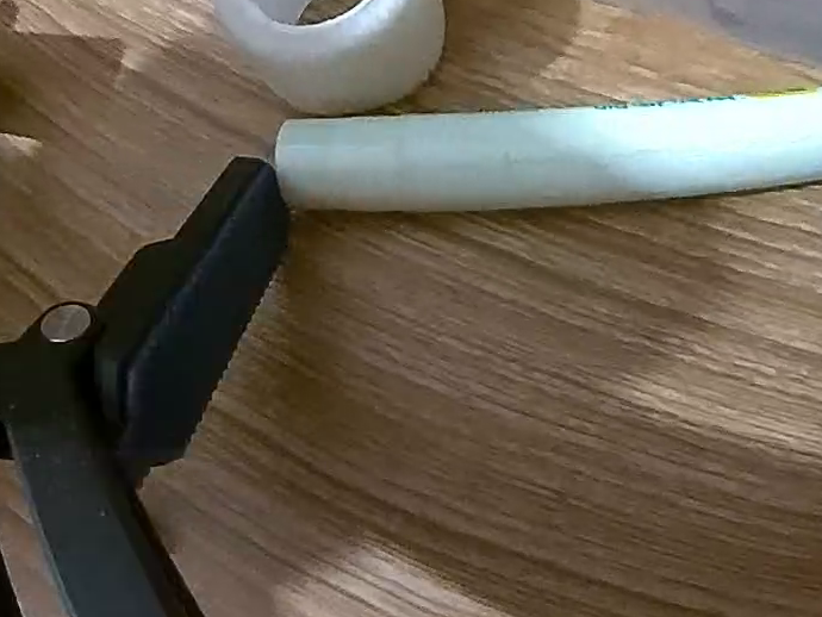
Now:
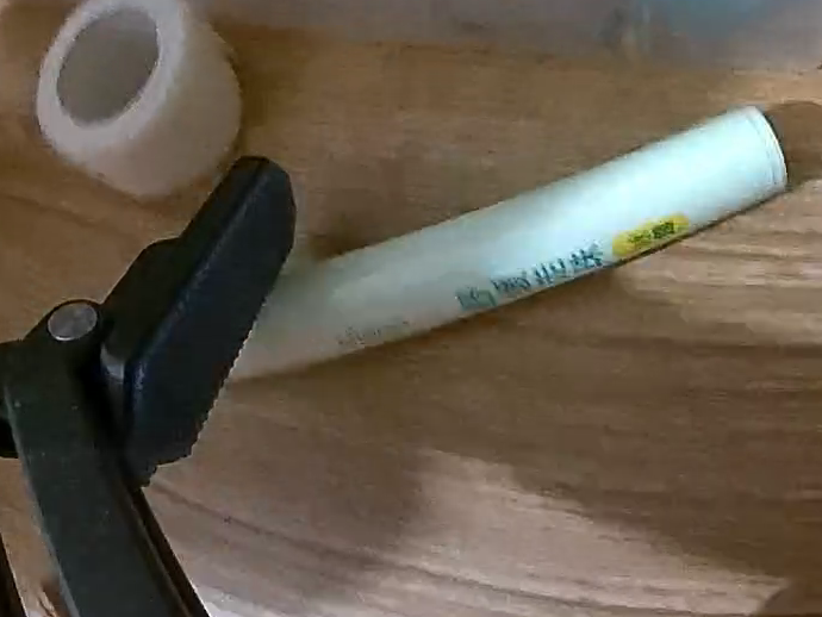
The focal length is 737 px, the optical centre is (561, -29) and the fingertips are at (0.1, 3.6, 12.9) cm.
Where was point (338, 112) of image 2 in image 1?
[554, 66]
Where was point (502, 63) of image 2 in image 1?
[738, 55]
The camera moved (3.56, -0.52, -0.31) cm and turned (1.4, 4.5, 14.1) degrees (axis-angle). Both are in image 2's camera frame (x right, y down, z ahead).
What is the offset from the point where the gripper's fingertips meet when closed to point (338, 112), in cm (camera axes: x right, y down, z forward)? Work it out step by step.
Same point in image 1: (554, 66)
Lens distortion: small
With the camera's turn undone = (554, 66) rotated by (-1.4, -4.5, -14.1) degrees = (522, 90)
Parallax in x = 522 - 338 = 184 px
Pixels from centre = 522 - 561 = -39 px
Depth = (focal length * move right - pixels from centre * move ahead) / parallax = (737 * 3.56 - (-39) * (-0.31)) / 184 = (2623.72 - 12.09) / 184 = 2611.63 / 184 = 14.2 cm
Right of the camera: about -4.5 cm
Down from the camera: about 2.8 cm
From the fingertips = (right, down, depth) - fingertips = (-4.5, 2.8, 14.2) - (0.1, 3.6, 12.9) = (-4.6, -0.8, 1.3) cm
Would closing now pinch that exact spot? maybe
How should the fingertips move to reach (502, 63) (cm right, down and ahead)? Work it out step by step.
Same point in image 1: (738, 55)
Lens distortion: small
With the camera's turn undone = (738, 55) rotated by (-1.4, -4.5, -14.1) degrees = (696, 34)
Parallax in x = 696 - 502 = 194 px
Pixels from centre = 696 - 561 = 135 px
Depth = (focal length * move right - pixels from centre * move ahead) / parallax = (737 * 3.56 - 135 * (-0.31)) / 194 = (2623.72 - (-41.85)) / 194 = 2665.57 / 194 = 13.7 cm
Right of the camera = (x - centre x) * depth / focal length = (502 - 561) * 13.7 / 737 = -1.1 cm
Down from the camera = (y - centre y) * depth / focal length = (63 - (-29)) * 13.7 / 737 = 1.7 cm
From the fingertips = (right, down, depth) - fingertips = (-1.1, 1.7, 13.7) - (0.1, 3.6, 12.9) = (-1.2, -1.9, 0.8) cm
Would closing now pinch that exact spot? maybe
